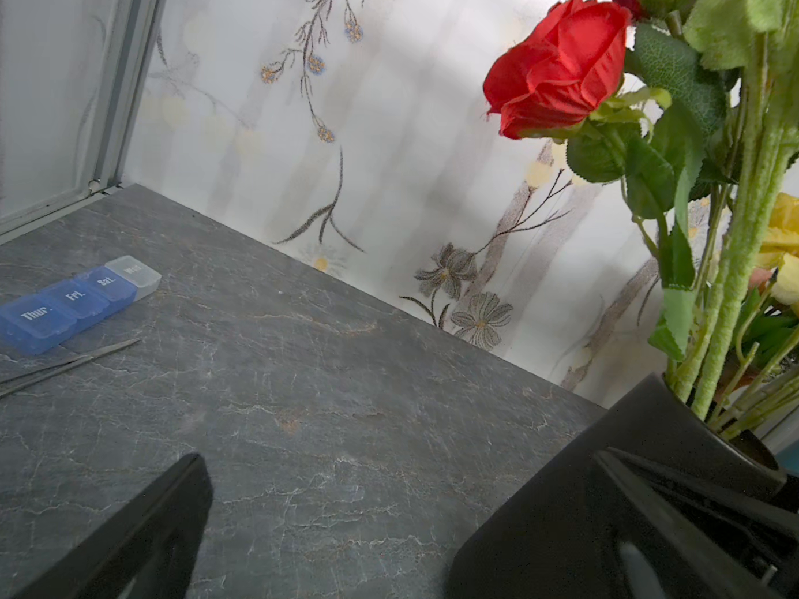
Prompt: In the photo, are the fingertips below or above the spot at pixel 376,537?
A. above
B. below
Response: A.

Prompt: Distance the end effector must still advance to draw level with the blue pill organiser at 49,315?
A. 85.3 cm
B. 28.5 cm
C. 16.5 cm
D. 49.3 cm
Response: C.

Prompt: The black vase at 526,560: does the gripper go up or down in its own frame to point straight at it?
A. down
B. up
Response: A.

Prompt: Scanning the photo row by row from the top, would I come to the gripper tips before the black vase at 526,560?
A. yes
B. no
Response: A.

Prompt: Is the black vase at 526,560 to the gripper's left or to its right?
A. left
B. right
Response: B.

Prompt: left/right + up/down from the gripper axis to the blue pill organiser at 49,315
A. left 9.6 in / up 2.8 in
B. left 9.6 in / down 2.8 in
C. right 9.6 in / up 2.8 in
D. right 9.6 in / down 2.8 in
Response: B.

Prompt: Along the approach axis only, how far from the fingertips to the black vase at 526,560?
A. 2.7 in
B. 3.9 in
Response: A.

